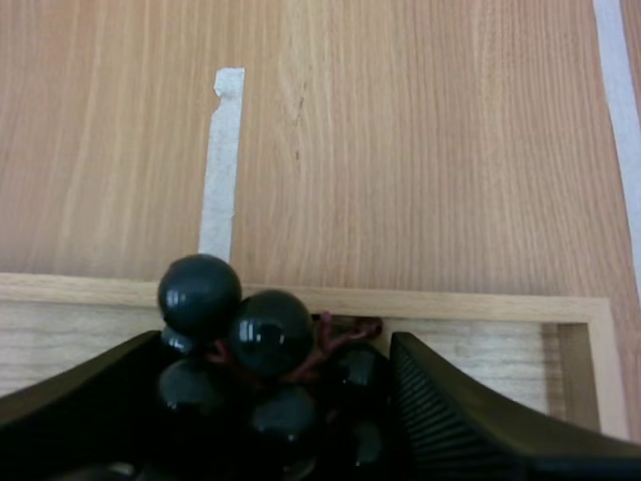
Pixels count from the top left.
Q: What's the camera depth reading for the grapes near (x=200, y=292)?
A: 8.8 centimetres.
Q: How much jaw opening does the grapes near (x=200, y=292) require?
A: 1.8 centimetres.
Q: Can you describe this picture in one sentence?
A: A gripper is around a bunch of shiny dark grapes with reddish stems, above a shallow wooden tray on a wooden surface marked with strips of pale tape.
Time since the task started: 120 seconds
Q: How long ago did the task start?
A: 120 seconds ago
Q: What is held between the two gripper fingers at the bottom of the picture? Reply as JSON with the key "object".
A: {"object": "bunch of dark grapes"}
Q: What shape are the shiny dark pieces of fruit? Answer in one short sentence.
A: They are round, like little balls.
